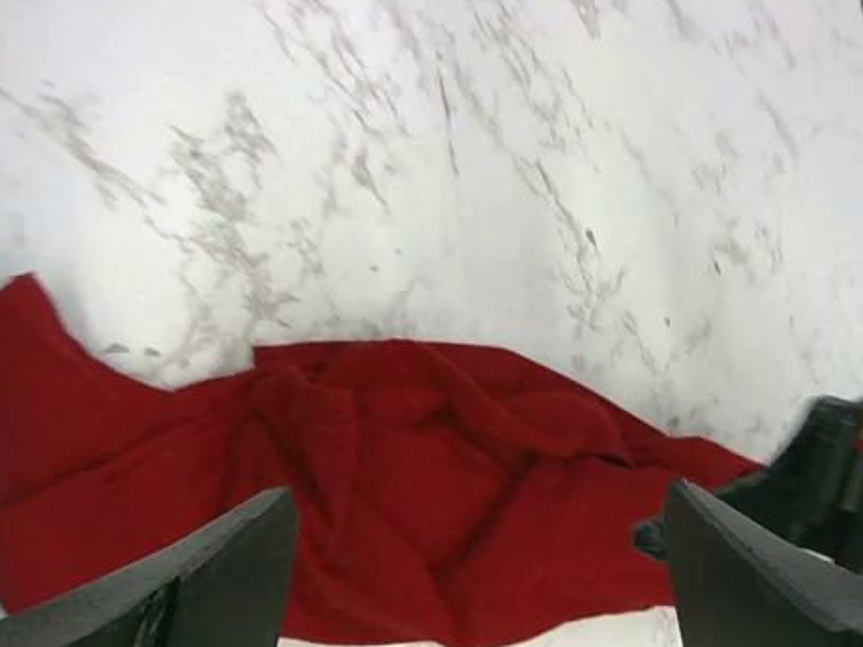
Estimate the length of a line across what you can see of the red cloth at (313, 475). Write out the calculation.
Real size ≈ 18.3 cm
Edges: (289, 634), (334, 343)
Apparent size = √((334 − 289)² + (634 − 343)²) = 294 px
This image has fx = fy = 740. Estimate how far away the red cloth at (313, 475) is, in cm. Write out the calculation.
Distance from the camera = focal length × real size ÷ apparent size = 740 × 18.3 ÷ 294 = 46.1 cm
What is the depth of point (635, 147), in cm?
62.6
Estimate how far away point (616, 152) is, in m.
0.616
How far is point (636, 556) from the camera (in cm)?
51.2
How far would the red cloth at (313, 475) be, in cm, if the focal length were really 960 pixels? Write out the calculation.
Distance from the camera = focal length × real size ÷ apparent size = 960 × 18.3 ÷ 294 = 59.8 cm
